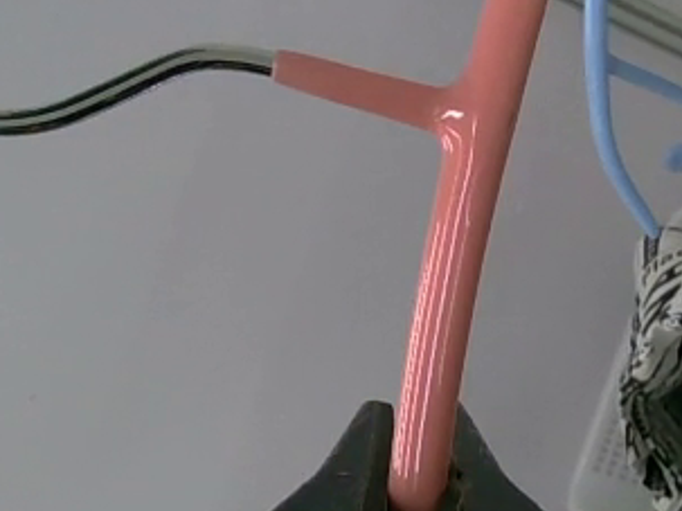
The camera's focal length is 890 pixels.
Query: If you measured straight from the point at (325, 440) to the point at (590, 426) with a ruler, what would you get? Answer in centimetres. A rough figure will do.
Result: Best guess: 28 centimetres.
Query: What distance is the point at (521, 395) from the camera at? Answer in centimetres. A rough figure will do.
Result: The depth is 92 centimetres.
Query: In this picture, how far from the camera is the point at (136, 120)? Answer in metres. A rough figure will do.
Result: That's 0.86 metres.
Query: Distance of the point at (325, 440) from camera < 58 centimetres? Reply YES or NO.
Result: NO
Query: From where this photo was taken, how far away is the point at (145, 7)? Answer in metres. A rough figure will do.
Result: About 0.86 metres.
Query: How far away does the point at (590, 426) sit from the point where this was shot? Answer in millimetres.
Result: It's 915 millimetres away.
